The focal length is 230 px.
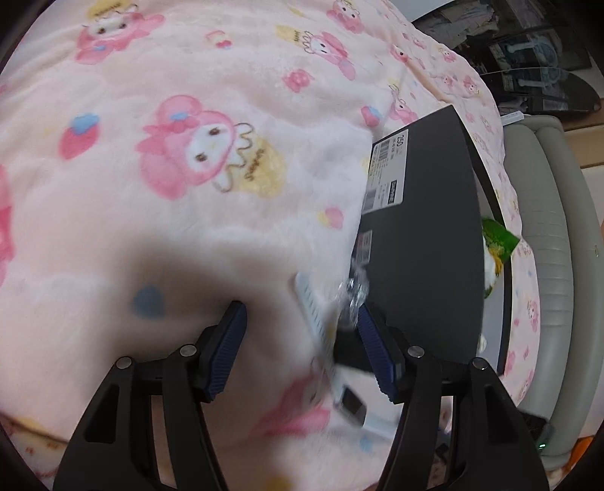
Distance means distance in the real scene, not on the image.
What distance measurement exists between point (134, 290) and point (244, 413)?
0.086 m

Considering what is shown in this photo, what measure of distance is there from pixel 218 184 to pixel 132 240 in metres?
0.056

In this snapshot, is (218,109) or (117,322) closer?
(117,322)

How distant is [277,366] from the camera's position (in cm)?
11.9

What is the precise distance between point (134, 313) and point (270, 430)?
102 mm

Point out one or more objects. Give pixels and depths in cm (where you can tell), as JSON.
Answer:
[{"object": "grey padded chair", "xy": [544, 226]}, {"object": "pink cartoon blanket", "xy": [188, 226], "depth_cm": 10.7}, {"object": "black tag", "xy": [353, 406], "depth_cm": 15.5}, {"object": "light blue watch", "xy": [315, 317], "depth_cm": 14.2}, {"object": "crinkled clear wrapper", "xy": [353, 295]}, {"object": "black box", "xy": [422, 226], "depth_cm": 14.2}]

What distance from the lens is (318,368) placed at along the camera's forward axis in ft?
0.451

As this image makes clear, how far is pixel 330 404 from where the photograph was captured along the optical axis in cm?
14.2

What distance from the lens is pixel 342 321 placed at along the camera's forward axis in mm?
154

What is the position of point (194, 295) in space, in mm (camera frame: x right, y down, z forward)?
(-50, 23, 102)

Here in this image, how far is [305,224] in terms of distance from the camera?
0.153 metres

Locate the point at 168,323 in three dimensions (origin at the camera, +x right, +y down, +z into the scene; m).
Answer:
(-0.060, 0.035, 0.091)

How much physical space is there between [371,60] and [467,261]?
12.25 inches

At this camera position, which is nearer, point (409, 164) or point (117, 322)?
point (117, 322)

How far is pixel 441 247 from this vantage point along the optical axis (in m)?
0.124

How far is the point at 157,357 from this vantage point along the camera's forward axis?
0.274 feet

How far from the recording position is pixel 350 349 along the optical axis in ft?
0.465

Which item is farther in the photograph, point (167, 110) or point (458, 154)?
point (458, 154)
